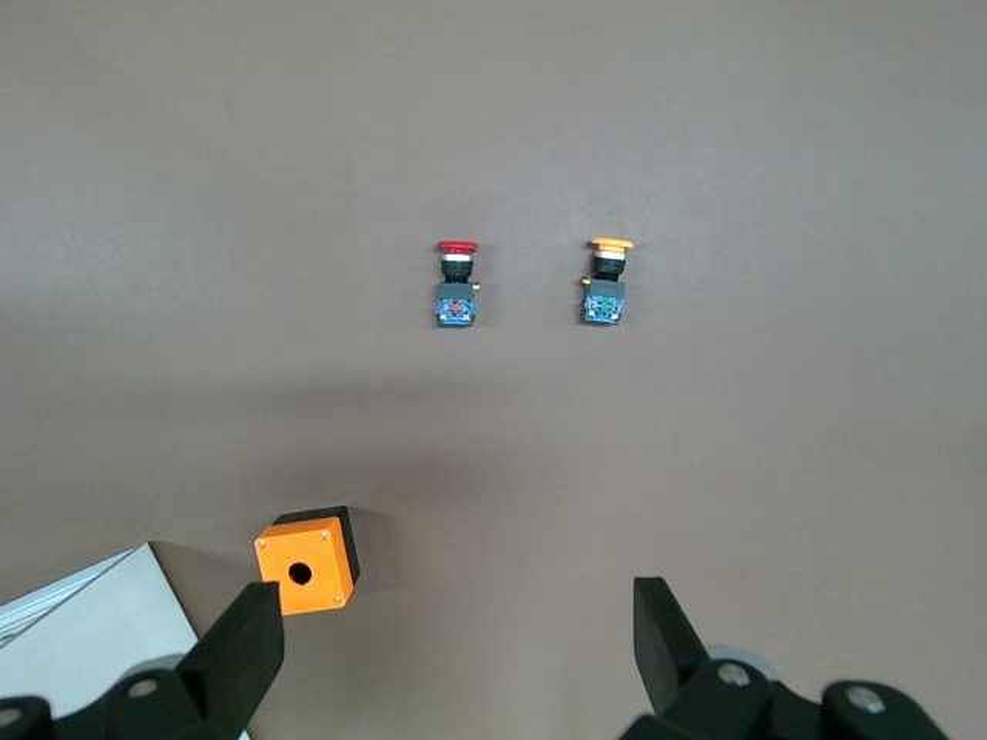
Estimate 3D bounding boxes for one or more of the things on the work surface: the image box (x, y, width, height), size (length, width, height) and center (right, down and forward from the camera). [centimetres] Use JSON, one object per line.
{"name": "small blue toy figure", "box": [581, 237, 53, 88], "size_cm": [7.5, 3.8, 2.9], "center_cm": [10.2, -8.2, 55.6]}

